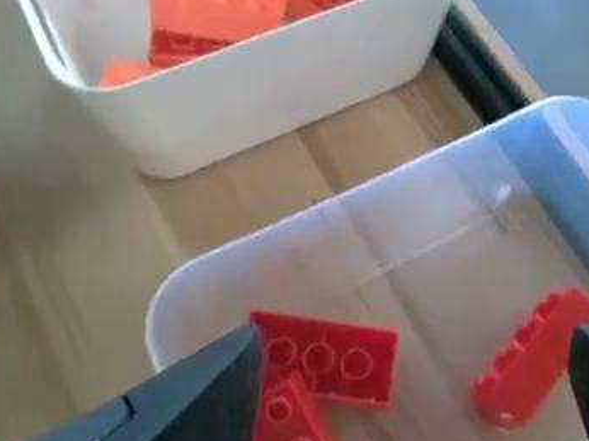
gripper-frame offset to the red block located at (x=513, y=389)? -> right by 4.8 cm, then down by 7.5 cm, then forward by 9.6 cm
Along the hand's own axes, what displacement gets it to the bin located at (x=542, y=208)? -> right by 8.1 cm, then down by 2.5 cm, then forward by 18.8 cm
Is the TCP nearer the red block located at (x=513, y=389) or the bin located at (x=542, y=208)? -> red block
